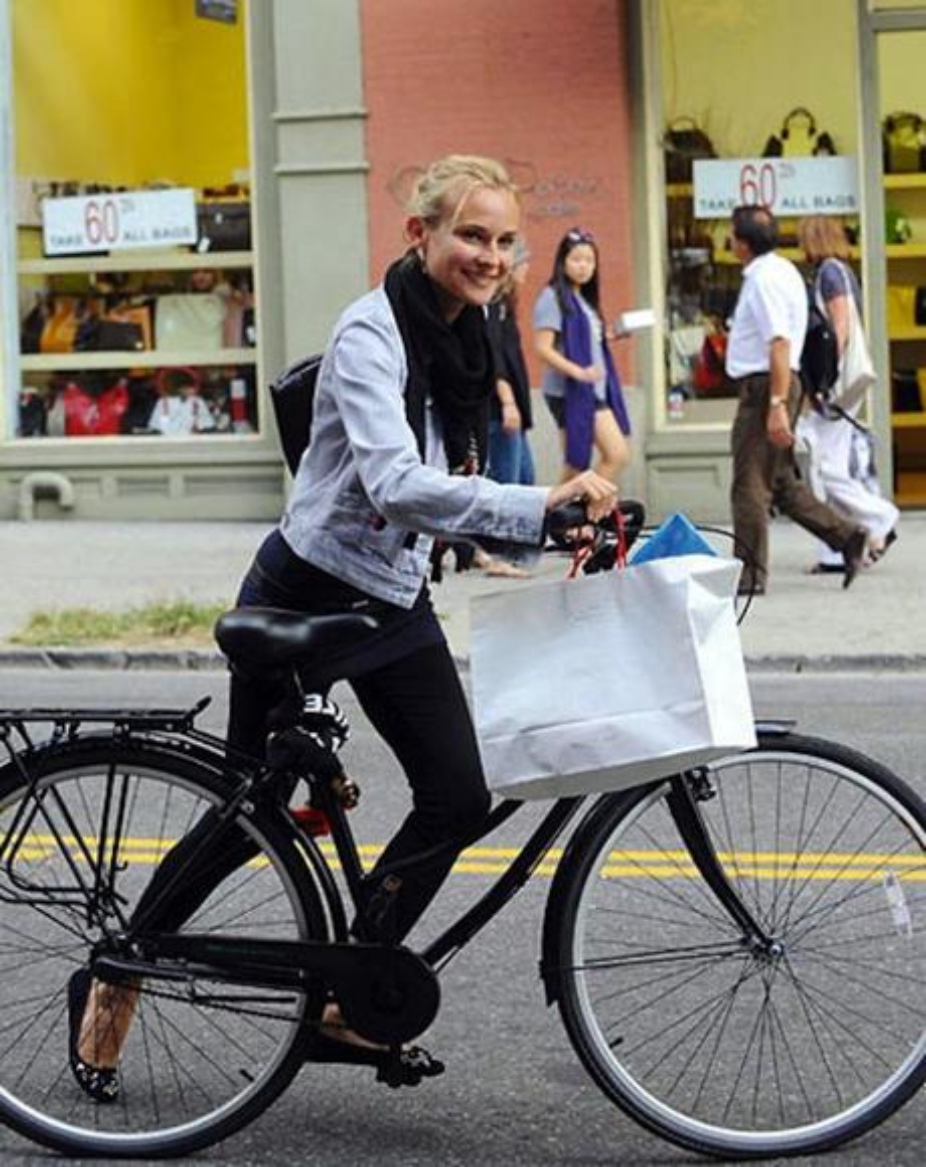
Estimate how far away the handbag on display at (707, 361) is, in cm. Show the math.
Opposite edges: (709, 333), (709, 399)
Physical span ≈ 40.5 cm
Apparent span = 399 - 333 = 66 px
Focal length ≈ 2570 px
Distance = focal length * physical span / apparent span = 2570 * 40.5 / 66 = 1577.0 cm
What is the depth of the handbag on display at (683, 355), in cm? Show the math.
Opposite edges: (684, 325), (685, 383)
Physical span ≈ 35.7 cm
Apparent span = sqrt((685 - 684)^2 + (383 - 325)^2) = 58 px
Distance = focal length * physical span / apparent span = 2570 * 35.7 / 58 = 1581.9 cm
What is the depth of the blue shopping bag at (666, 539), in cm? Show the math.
Opposite edges: (628, 562), (716, 552)
Physical span ≈ 15.1 cm
Apparent span = sqrt((716 - 628)^2 + (562 - 552)^2) = 89 px
Distance = focal length * physical span / apparent span = 2570 * 15.1 / 89 = 436.0 cm
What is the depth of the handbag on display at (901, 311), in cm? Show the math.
Opposite edges: (901, 285), (901, 332)
Physical span ≈ 29.6 cm
Apparent span = 332 - 285 = 47 px
Distance = focal length * physical span / apparent span = 2570 * 29.6 / 47 = 1618.6 cm
